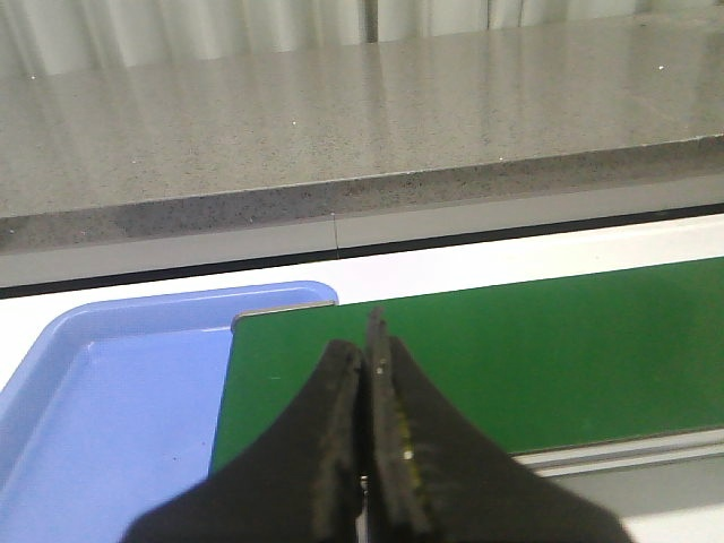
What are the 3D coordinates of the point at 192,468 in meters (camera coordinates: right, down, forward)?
(-0.118, 0.155, 0.389)

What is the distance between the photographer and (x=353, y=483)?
8.5 centimetres

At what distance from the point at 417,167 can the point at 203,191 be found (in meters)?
0.22

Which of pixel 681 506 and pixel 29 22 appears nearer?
pixel 681 506

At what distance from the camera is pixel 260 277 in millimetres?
594

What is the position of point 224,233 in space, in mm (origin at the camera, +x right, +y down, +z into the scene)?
(-148, -14, 592)

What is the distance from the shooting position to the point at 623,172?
0.59 meters

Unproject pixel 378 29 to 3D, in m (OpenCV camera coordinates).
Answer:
(0.032, -0.448, 1.153)

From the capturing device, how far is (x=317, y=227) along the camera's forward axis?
59.7 cm

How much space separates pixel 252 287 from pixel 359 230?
0.473 ft

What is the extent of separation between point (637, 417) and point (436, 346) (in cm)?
12.5

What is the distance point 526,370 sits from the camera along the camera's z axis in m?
0.35

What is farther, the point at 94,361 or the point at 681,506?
the point at 94,361

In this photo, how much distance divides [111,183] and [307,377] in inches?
14.53

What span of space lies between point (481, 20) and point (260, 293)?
2.937ft

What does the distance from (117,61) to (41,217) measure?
2.182 feet

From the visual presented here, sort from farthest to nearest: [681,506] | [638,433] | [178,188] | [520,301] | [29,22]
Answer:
[29,22] → [178,188] → [520,301] → [681,506] → [638,433]

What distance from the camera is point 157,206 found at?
0.56m

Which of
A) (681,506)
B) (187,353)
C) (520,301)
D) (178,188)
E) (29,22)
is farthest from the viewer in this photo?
(29,22)

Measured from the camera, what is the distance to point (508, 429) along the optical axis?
1.028 ft

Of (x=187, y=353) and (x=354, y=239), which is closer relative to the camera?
(x=187, y=353)

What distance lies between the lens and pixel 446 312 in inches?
15.99

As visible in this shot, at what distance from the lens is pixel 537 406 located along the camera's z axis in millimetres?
324
